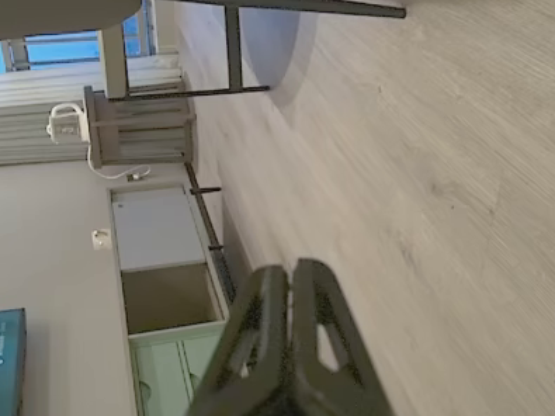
Distance of point [416, 373] from the lens?
Answer: about 4.0 feet
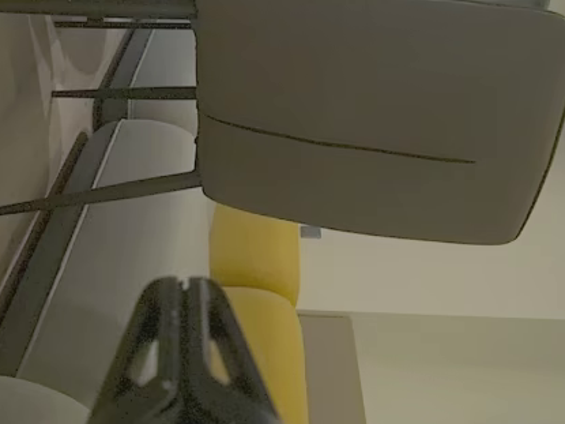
Distance of point [394, 154] from the lens?
Answer: about 3.3 feet
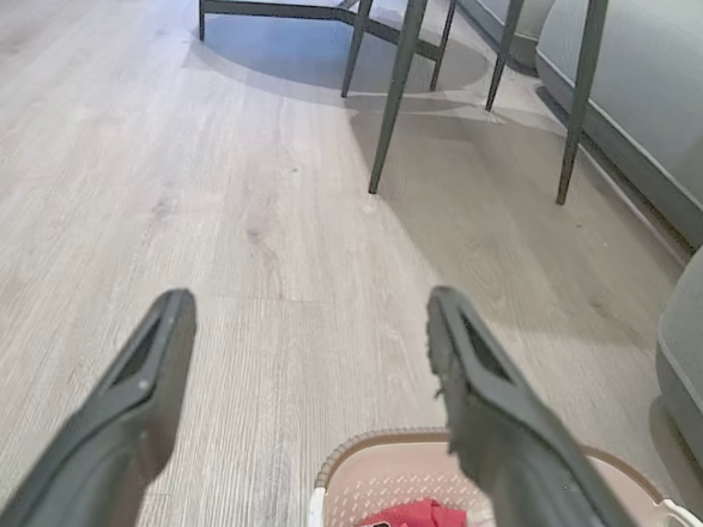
Distance of point [382, 156] from the lens?
Answer: about 3.6 feet
